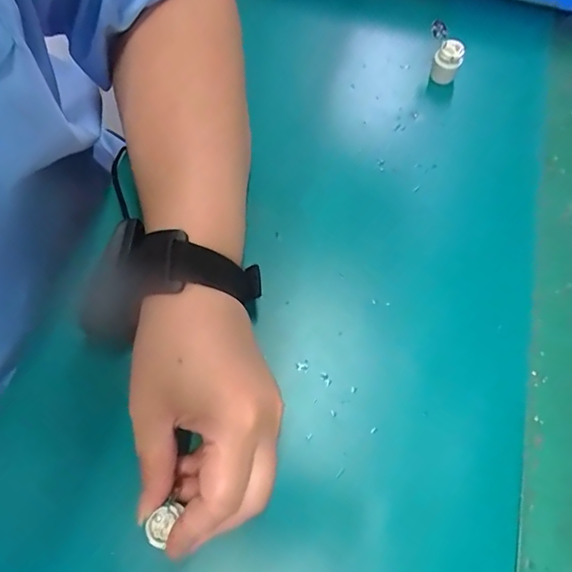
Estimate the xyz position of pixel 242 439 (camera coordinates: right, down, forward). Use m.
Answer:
(-0.020, 0.069, 0.213)

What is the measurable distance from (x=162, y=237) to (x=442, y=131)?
0.246 m

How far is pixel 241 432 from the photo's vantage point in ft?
0.701

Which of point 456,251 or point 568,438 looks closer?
point 568,438

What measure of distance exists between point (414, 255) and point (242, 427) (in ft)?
1.041

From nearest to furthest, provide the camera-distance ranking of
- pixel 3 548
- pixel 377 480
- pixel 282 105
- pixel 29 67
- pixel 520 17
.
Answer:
1. pixel 29 67
2. pixel 3 548
3. pixel 377 480
4. pixel 520 17
5. pixel 282 105

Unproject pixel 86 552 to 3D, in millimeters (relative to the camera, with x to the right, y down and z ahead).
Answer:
(-113, 151, 269)

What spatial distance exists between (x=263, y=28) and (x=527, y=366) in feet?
1.333

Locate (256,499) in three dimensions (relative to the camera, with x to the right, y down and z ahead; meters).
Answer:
(-0.014, 0.103, 0.229)

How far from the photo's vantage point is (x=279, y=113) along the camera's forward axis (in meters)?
0.508

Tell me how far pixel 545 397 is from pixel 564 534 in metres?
0.074

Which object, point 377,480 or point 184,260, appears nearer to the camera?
point 184,260

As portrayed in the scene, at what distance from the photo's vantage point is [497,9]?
1.400 feet

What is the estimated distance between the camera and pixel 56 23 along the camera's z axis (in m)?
0.273

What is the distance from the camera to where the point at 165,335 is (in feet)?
0.770

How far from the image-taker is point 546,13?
426 millimetres

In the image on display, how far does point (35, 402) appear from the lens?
10.92 inches

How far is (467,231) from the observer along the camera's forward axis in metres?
0.417

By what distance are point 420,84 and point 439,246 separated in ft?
0.474

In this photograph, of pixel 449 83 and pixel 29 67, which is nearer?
pixel 29 67

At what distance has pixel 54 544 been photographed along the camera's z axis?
0.875 ft

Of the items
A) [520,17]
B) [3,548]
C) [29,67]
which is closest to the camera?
[29,67]

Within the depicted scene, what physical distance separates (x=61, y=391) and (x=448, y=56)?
36.4cm
